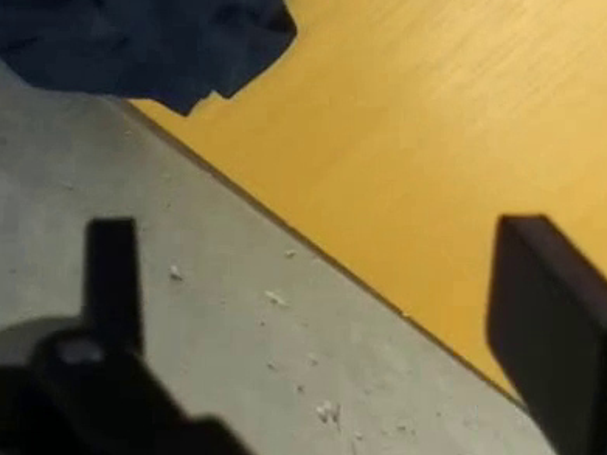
So is the point at (97, 176) further from the camera than 100 centimetres, would you say? (yes/no) no
Estimate how far from the lens the point at (384, 201) is. I need it in cm. 64.7
What's the depth to the point at (30, 368)? I need it in cm. 12.1
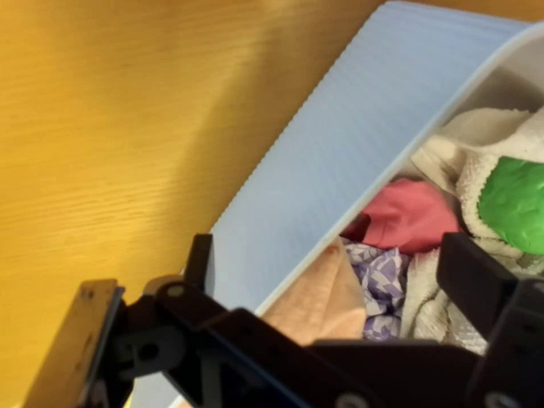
So is the red cloth at (408, 217) further from the camera than 20 centimetres, would you say? (yes/no) yes
Estimate how far from the lens the point at (202, 36) is. I need it in cm. 29.5
What's the depth to the point at (370, 147)? I need it in cm. 20.7
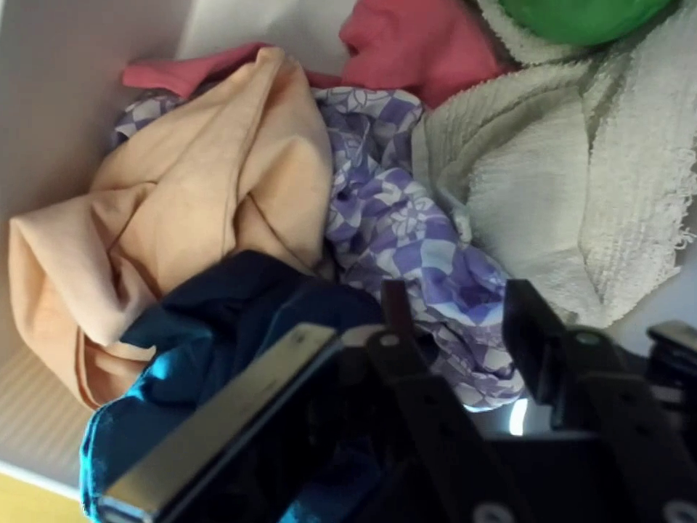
So is the peach cloth at (217, 173) further from the camera than 47 centimetres, would you say? (yes/no) no
Estimate how far from the lens the blue shirt at (237, 313) is. I need it in cm. 24.7
What's the depth to the purple shirt at (404, 218)? I need it in cm. 23.8
